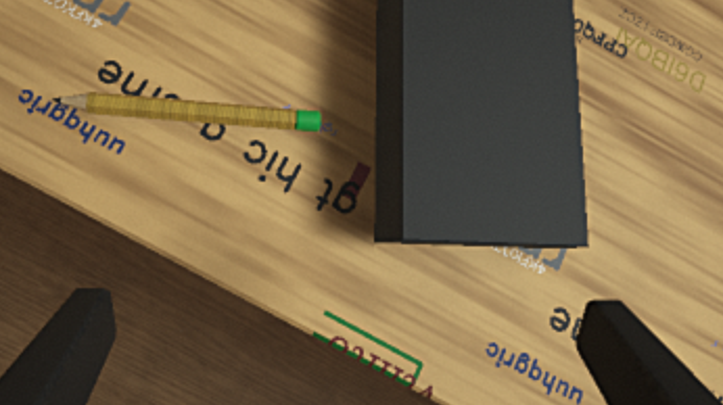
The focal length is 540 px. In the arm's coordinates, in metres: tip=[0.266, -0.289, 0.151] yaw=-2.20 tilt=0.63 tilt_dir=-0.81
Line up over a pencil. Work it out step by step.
Pencil: pixel (193, 111)
Going straight down, the gripper lands at: (298, 288)
Error right in the image ≈ -0.046 m
Error up in the image ≈ 0.069 m
Image right, in the arm's axes = (cos(yaw), sin(yaw)) = (cos(-2.20), sin(-2.20)) = (-0.589, -0.808)
Image up, in the arm's axes = (-sin(yaw), cos(yaw)) = (0.808, -0.589)
Move = error right × image right + error up × image up = -0.046 × (-0.589, -0.808) + 0.069 × (0.808, -0.589) = (0.083, -0.003) m
New position = tip + move = (0.266, -0.289) + (0.083, -0.003) = (0.349, -0.292) m
Distance to move = √(0.083² + (-0.003)²) = 0.083 m
Lined up to begin with (within 0.02 m)? 0.083 ≥ 0.02, so no
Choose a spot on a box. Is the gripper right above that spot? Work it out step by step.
Box: pixel (475, 36)
Going straight down, the gripper lands at: (298, 288)
Error right in the image ≈ 0.062 m
Error up in the image ≈ 0.098 m
Image right, in the arm's axes = (cos(yaw), sin(yaw)) = (cos(-2.20), sin(-2.20)) = (-0.589, -0.808)
Image up, in the arm's axes = (-sin(yaw), cos(yaw)) = (0.808, -0.589)
Move = error right × image right + error up × image up = 0.062 × (-0.589, -0.808) + 0.098 × (0.808, -0.589) = (0.043, -0.108) m
New position = tip + move = (0.266, -0.289) + (0.043, -0.108) = (0.309, -0.397) m
Distance to move = √(0.043² + (-0.108)²) = 0.116 m
Lined up (within 0.02 m)? 0.116 ≥ 0.02, so no
